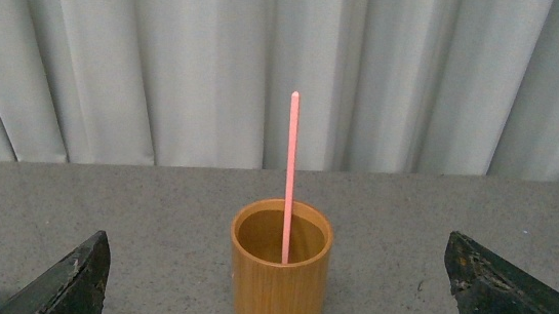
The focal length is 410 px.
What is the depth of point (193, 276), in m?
0.452
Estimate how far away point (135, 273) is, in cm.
45.7
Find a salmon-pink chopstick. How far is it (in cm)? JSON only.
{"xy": [295, 94], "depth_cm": 35.3}
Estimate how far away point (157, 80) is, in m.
0.598
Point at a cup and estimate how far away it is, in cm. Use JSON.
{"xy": [278, 297], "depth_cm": 31.5}
